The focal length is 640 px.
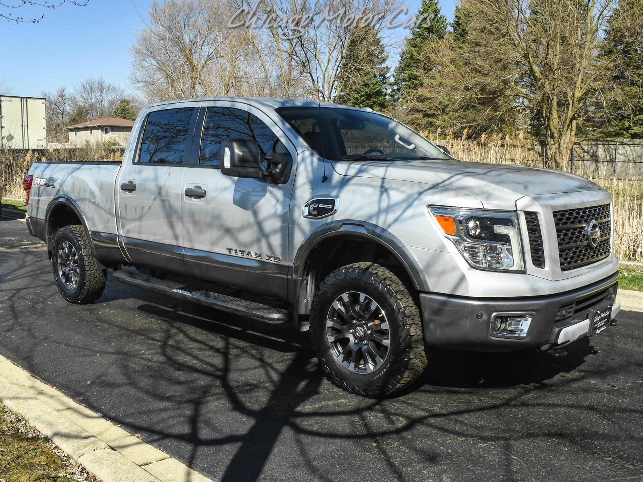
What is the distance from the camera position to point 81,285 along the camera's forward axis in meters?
6.80

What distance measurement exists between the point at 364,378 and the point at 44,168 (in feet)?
16.6

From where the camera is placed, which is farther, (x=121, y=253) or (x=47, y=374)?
(x=121, y=253)

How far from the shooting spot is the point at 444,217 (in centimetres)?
391

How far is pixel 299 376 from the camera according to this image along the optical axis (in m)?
4.85

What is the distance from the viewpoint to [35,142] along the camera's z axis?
29094mm

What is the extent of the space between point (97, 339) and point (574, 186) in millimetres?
4220

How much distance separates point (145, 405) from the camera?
427 centimetres

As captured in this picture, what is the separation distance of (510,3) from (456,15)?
66.1 ft

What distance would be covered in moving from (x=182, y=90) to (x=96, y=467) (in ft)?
74.2

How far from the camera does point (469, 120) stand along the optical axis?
2622cm

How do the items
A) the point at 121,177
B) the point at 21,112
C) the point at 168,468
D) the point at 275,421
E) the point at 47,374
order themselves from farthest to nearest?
1. the point at 21,112
2. the point at 121,177
3. the point at 47,374
4. the point at 275,421
5. the point at 168,468

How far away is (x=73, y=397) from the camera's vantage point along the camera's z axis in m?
4.42

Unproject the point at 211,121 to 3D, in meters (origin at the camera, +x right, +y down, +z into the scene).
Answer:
(-0.95, -1.03, 5.59)

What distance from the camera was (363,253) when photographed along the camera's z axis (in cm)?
478

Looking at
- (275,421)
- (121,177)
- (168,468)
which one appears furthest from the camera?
(121,177)

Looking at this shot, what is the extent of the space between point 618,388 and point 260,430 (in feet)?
8.44

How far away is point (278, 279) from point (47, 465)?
2055mm

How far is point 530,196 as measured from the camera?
13.0 ft

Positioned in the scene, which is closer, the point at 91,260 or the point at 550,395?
the point at 550,395

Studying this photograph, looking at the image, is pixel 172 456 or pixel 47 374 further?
pixel 47 374

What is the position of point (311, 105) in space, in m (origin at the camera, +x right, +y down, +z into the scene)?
(-0.09, -1.14, 5.41)

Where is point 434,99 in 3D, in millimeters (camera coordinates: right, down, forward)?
(5145, -6437, 29191)
